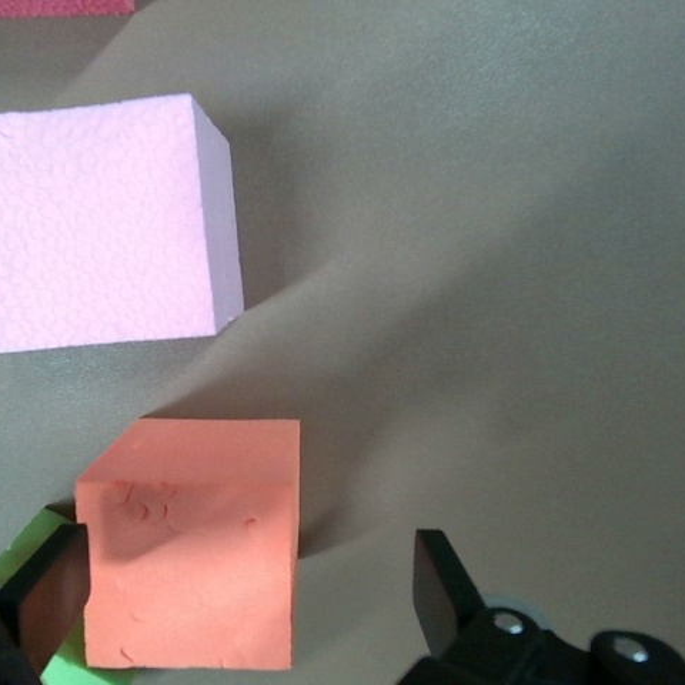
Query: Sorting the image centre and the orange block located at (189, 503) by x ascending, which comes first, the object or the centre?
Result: the object
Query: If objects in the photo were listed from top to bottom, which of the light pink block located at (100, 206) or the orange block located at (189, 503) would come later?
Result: the orange block
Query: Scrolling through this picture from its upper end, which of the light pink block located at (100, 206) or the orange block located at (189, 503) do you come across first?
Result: the light pink block
